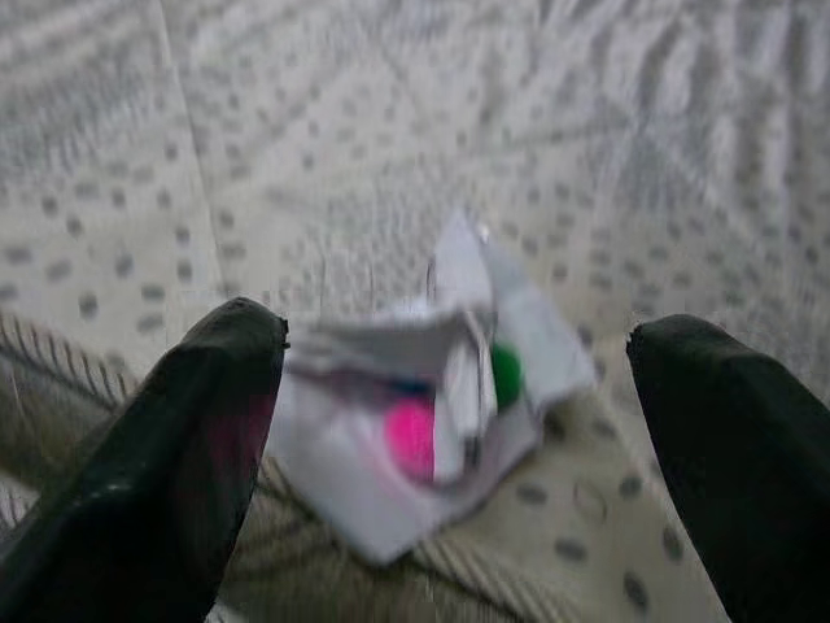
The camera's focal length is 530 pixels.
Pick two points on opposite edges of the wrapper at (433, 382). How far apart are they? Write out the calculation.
True size ≈ 9.5 cm
Edges: (291, 485), (550, 300)
Size in the image = √((550 - 291)² + (485 - 300)²) = 318 px
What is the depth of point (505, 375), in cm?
14.4
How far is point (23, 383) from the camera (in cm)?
15.1
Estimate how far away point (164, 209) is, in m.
0.19
